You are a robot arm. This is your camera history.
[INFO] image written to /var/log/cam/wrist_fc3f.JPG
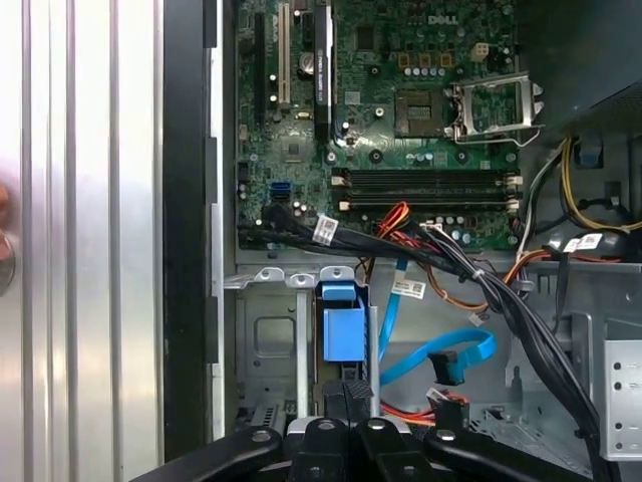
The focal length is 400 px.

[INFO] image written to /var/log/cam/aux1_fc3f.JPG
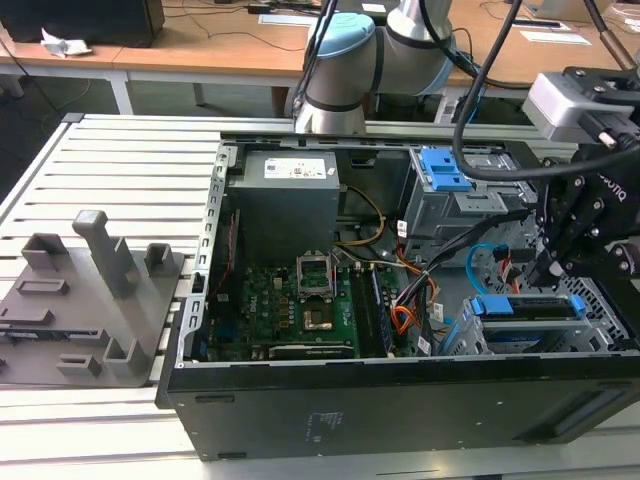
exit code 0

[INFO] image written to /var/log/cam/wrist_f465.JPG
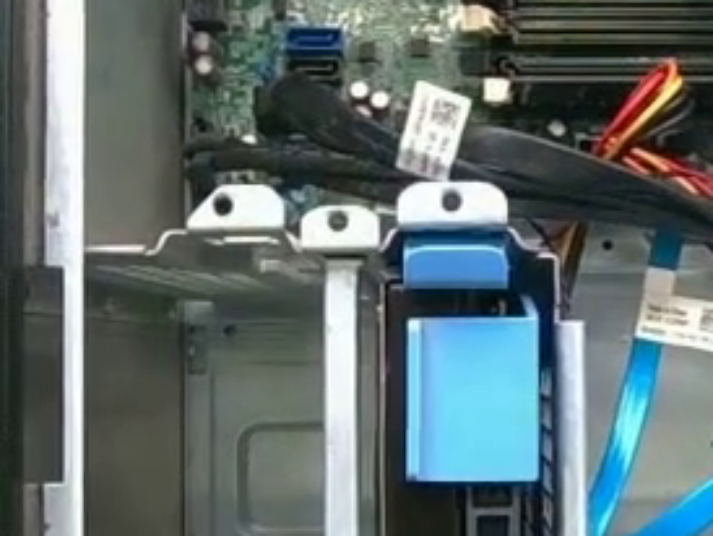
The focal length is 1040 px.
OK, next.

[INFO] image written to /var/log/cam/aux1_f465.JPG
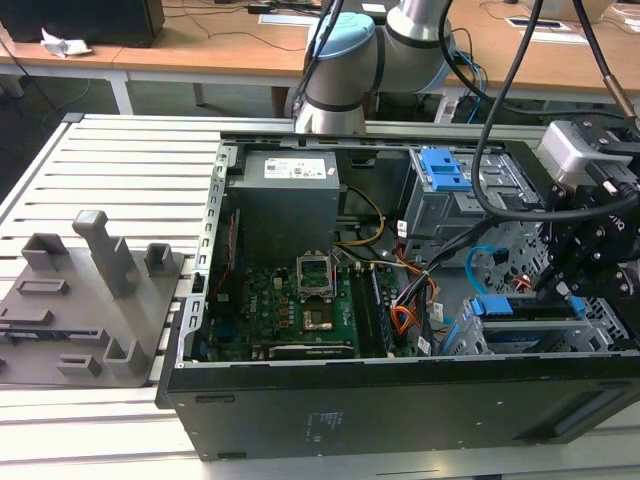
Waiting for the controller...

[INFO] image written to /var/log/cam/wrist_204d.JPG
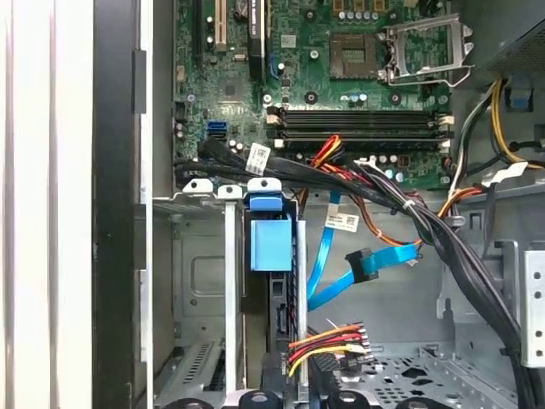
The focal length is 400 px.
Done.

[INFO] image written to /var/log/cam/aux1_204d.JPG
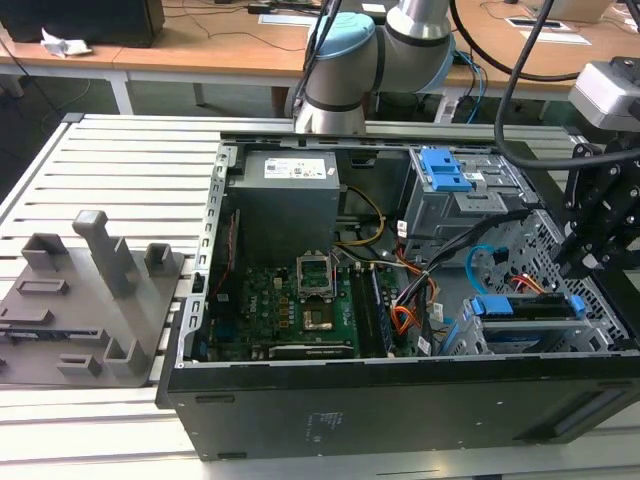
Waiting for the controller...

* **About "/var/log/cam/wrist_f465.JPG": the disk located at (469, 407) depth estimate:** 16 cm
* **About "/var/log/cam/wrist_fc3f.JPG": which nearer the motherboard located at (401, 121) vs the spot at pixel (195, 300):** The spot at pixel (195, 300)
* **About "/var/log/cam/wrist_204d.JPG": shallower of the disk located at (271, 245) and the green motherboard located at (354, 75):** The disk
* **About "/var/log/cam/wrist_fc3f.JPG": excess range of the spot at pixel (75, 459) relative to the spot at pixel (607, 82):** 10 cm
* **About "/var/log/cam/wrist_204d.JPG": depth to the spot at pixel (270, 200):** 20 cm
